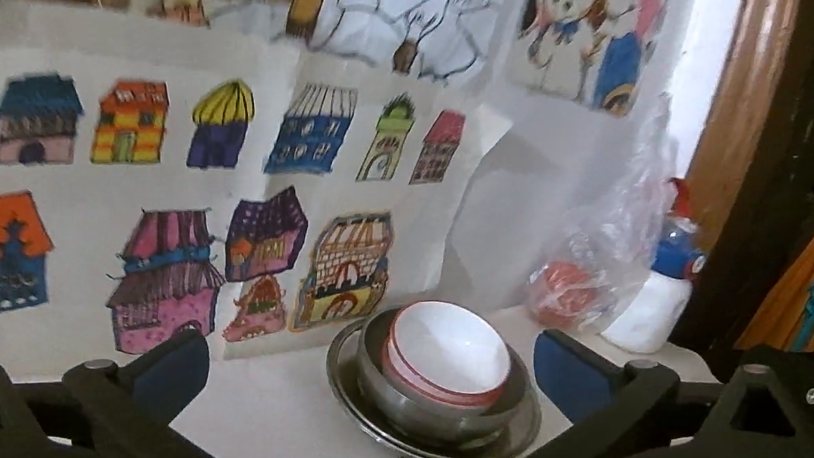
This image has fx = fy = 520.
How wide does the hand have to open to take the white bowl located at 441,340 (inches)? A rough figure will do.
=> Roughly 3 in
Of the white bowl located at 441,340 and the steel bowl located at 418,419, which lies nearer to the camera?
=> The steel bowl
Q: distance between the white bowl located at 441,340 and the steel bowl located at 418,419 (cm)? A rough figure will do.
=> Roughly 6 cm
